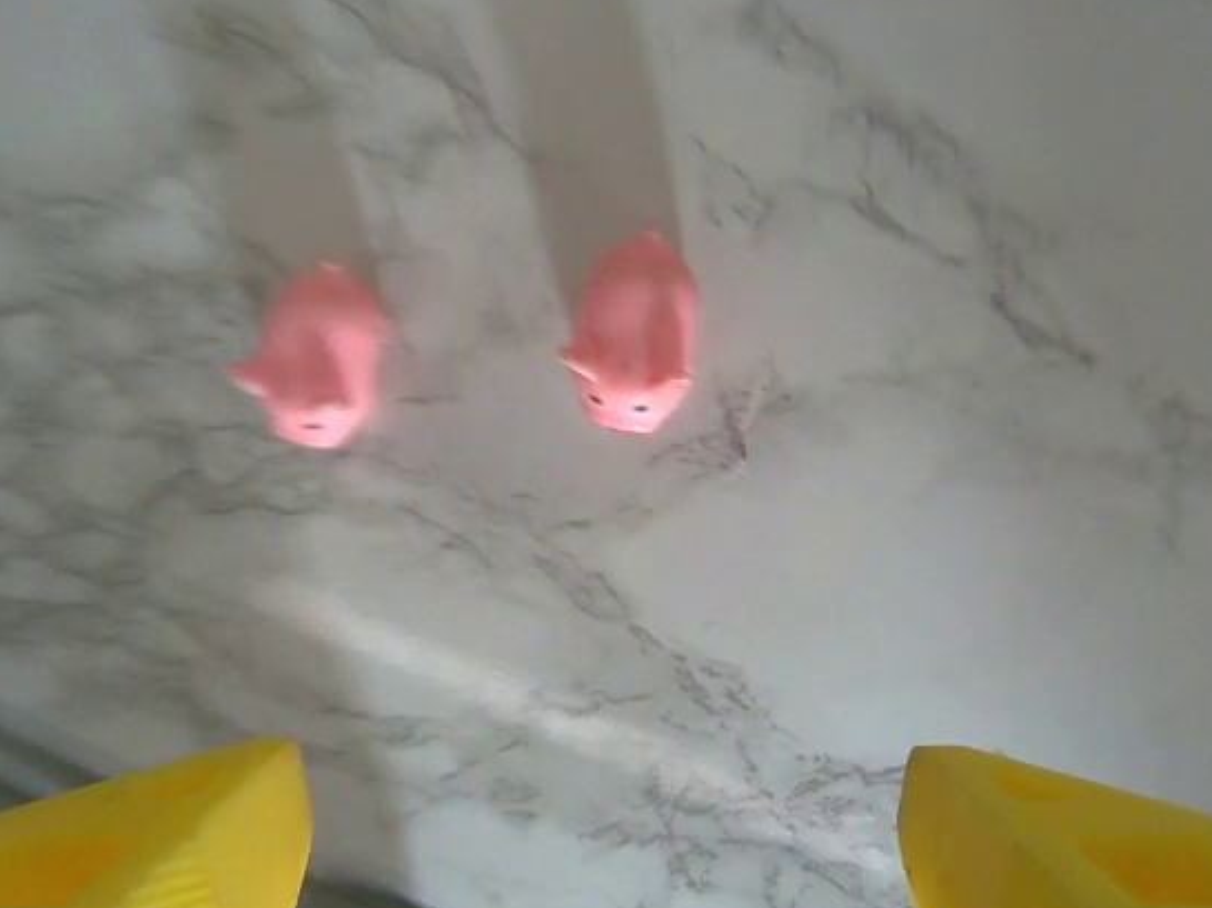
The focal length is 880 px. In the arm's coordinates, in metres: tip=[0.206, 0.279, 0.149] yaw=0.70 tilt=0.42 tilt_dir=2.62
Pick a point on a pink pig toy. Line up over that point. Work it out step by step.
Pink pig toy: at (631, 354)
Where the gripper would land: (688, 570)
Gap right in the picture ≈ -0.011 m
Gap up in the picture ≈ 0.055 m
Picture right, in the arm's axes = (cos(yaw), sin(yaw)) = (cos(0.70), sin(0.70)) = (0.765, 0.644)
Picture up, in the arm's axes = (-sin(yaw), cos(yaw)) = (-0.644, 0.765)
Move = gap right × picture right + gap up × picture up = -0.011 × (0.765, 0.644) + 0.055 × (-0.644, 0.765) = (-0.044, 0.035) m
New position = tip + move = (0.206, 0.279) + (-0.044, 0.035) = (0.162, 0.314) m
Distance to move = √((-0.044)² + 0.035²) = 0.056 m
Lined up before the move (within 0.02 m)? 0.056 ≥ 0.02, so no
